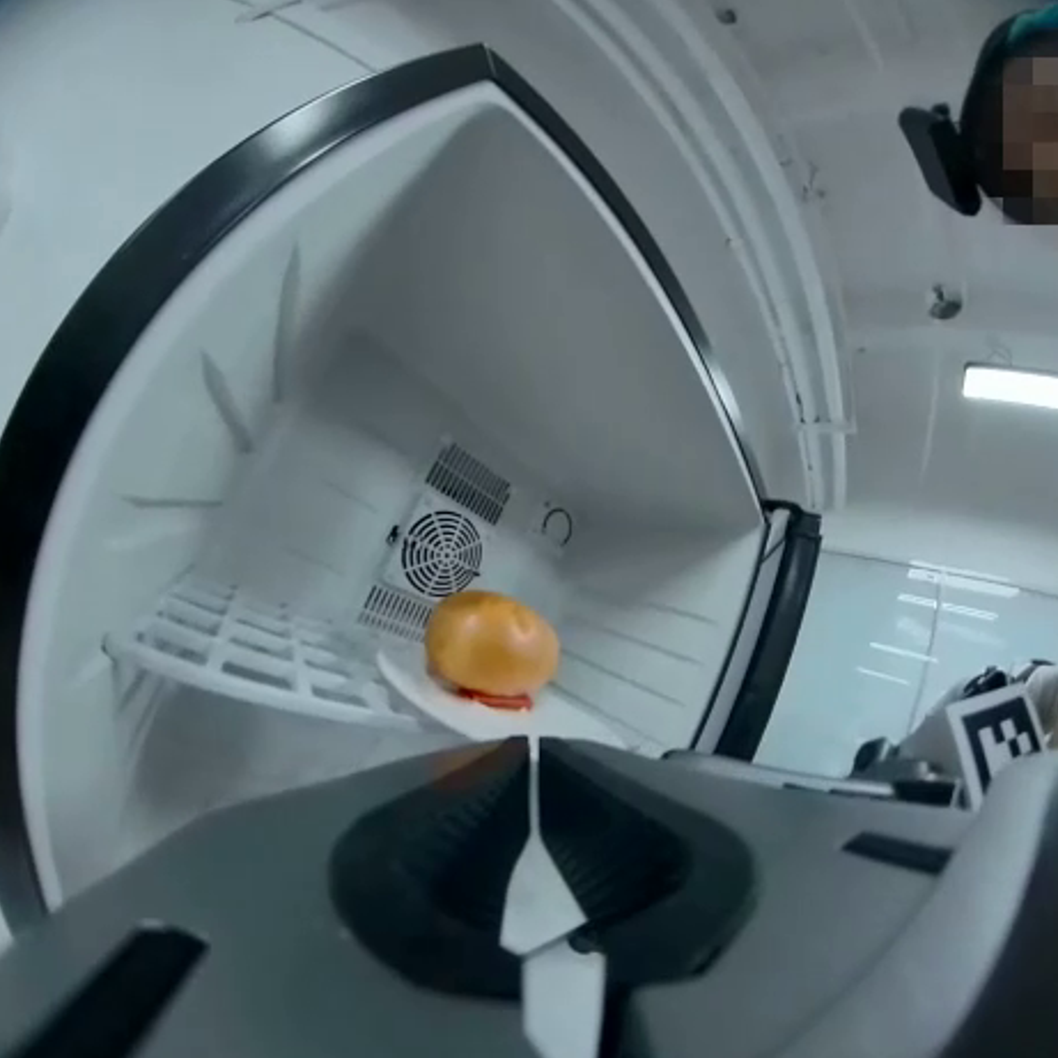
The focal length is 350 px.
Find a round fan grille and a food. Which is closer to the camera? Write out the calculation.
Round fan grille: pixel (444, 547), depth ≈ 30.9 cm
Food: pixel (489, 648), depth ≈ 16.2 cm
Compare the depths: 16.2 < 30.9
Closer: food
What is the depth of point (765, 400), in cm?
180.9
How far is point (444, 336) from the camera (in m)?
0.22
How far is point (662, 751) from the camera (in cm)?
27.9
